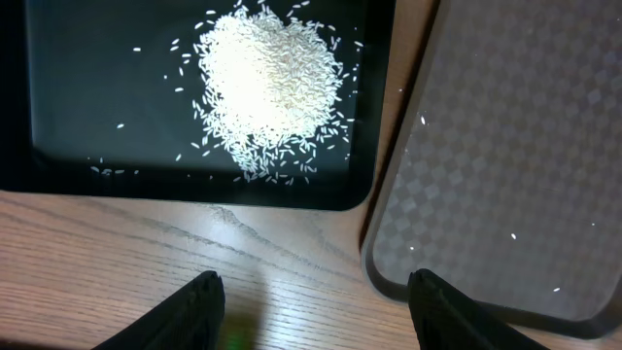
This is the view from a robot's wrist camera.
<question>Compute the depth of the spot at [360, 64] in camera coordinates.</question>
<answer>10.1 inches.</answer>
<question>Estimate the distance that separates the spot at [235, 300] and the spot at [528, 244].</question>
<answer>11.3 inches.</answer>
<question>Which sits closer to the camera, the spot at [343, 54] or the spot at [528, 244], in this frame?</question>
<answer>The spot at [343, 54].</answer>
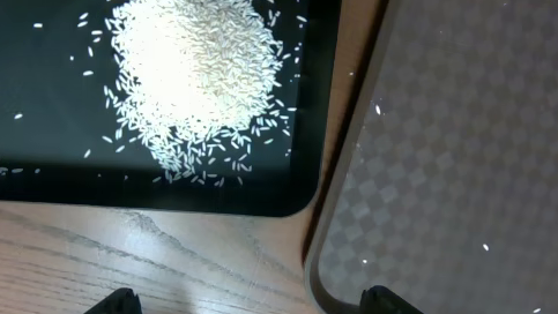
<question>Compute the depth of the spot at [97, 262] in camera coordinates.</question>
<answer>10.1 inches.</answer>
<question>Estimate the distance that separates the spot at [253, 155] and the spot at [43, 201].</question>
<answer>5.4 inches.</answer>
